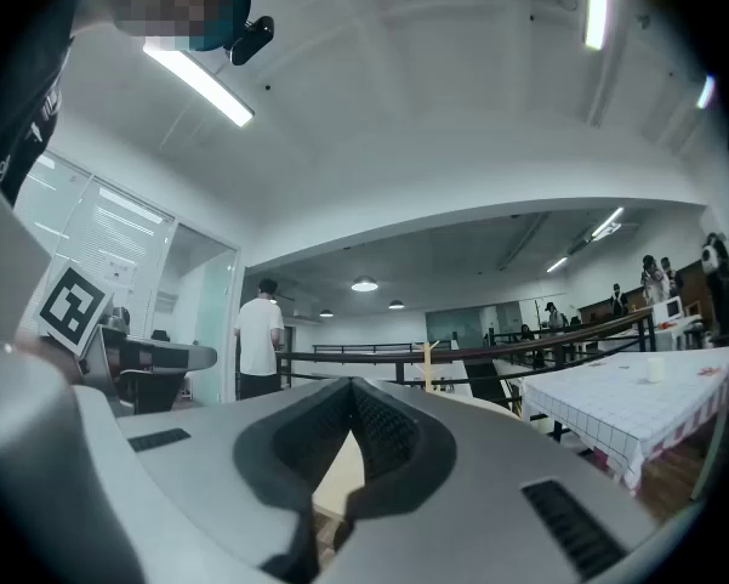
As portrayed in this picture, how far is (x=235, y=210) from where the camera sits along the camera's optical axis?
7.305 ft

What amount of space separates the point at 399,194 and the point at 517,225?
366.5cm

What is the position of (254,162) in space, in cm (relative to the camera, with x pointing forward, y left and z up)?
(194.2, 150.2, 179.0)

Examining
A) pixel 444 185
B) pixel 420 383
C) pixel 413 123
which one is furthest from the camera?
pixel 413 123

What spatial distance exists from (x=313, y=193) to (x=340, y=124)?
97.0 centimetres

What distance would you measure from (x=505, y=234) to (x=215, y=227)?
5.814 meters

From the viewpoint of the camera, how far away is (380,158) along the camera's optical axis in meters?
1.971

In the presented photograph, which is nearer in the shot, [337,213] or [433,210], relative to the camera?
[433,210]

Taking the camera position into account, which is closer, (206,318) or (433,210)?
(433,210)

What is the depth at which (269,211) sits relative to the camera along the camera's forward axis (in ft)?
8.350

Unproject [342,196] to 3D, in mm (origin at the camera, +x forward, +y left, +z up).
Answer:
(2033, 255, 1153)

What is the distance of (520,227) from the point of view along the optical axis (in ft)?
11.507

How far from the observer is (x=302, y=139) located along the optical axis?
1.872 metres

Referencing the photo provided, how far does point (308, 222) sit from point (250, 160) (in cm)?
129.2

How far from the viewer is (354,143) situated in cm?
203.9

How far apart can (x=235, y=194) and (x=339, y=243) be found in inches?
76.53

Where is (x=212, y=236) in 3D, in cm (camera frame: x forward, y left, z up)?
(188.5, 196.0, 72.0)

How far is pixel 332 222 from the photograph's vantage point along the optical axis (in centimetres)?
196.2

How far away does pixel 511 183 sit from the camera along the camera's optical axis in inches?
52.03

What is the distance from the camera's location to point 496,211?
1.421 m

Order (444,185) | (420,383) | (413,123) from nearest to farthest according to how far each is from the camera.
(420,383) → (444,185) → (413,123)

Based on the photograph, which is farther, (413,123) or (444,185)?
(413,123)

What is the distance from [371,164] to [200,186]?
7.556ft
